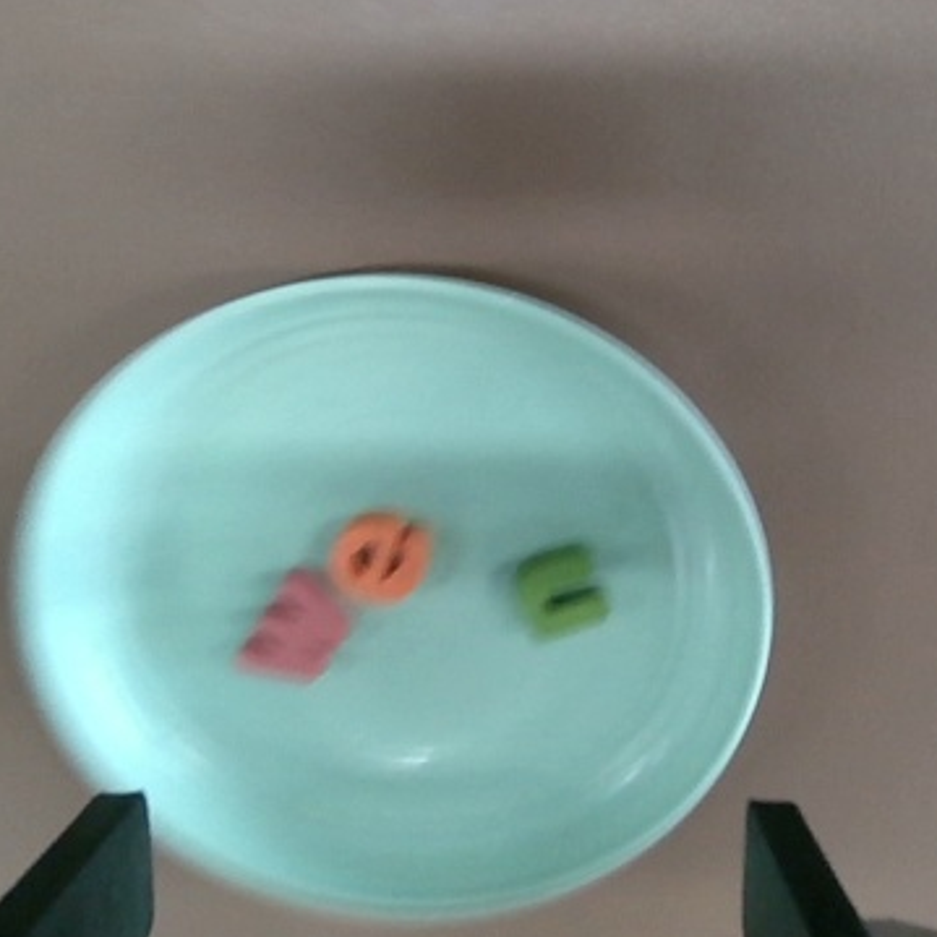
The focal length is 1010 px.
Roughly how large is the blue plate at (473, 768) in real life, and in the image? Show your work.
Actual size ~ 19.9 cm
Edge pixels: (16, 596), (771, 596)
Apparent size = 771 - 16 = 755 px
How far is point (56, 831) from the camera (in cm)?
33.2
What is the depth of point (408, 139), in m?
0.246
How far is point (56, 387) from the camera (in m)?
0.272
